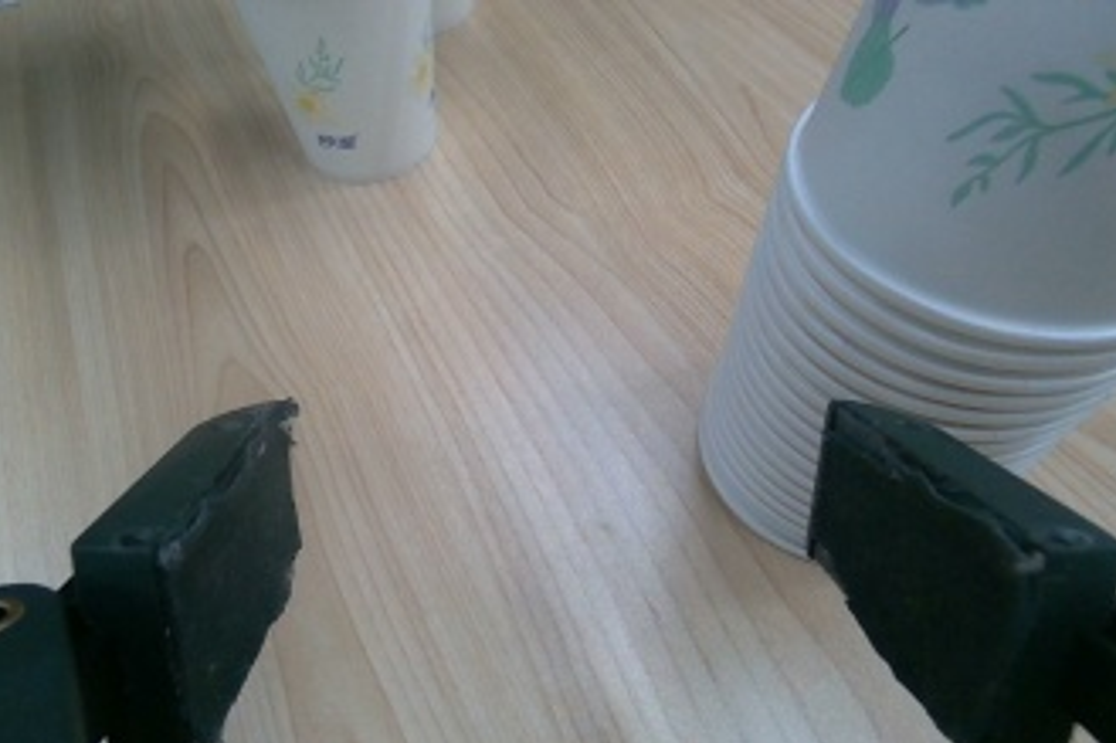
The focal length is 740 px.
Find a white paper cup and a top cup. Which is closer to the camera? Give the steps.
White paper cup: pixel (347, 55), depth: about 23.8 cm
Top cup: pixel (1005, 144), depth: about 9.3 cm
Comparison: 9.3 < 23.8
Closer to the camera: top cup
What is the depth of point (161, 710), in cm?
6.9
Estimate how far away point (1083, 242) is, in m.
0.098
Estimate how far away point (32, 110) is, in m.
0.320
